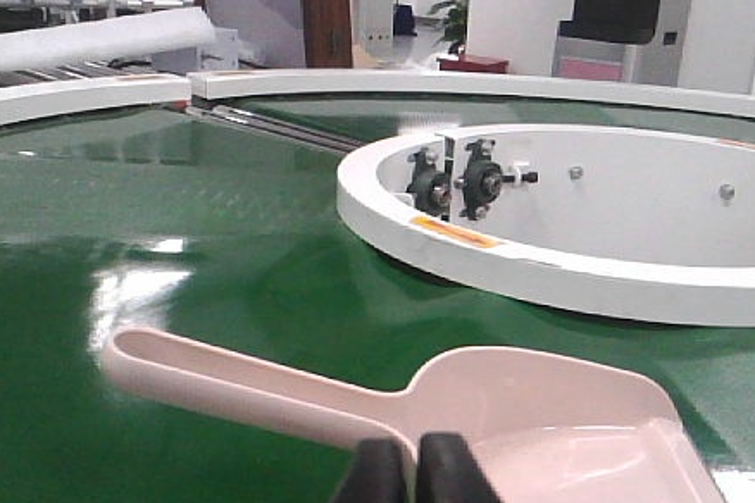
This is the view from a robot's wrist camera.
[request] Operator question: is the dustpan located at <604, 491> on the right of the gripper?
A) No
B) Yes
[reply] B
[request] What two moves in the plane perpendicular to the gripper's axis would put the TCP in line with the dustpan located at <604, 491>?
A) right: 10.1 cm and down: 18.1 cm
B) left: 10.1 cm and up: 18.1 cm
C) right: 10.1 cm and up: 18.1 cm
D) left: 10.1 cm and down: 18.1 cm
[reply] A
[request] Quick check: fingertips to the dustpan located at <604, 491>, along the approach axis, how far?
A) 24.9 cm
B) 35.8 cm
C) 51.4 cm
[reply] A
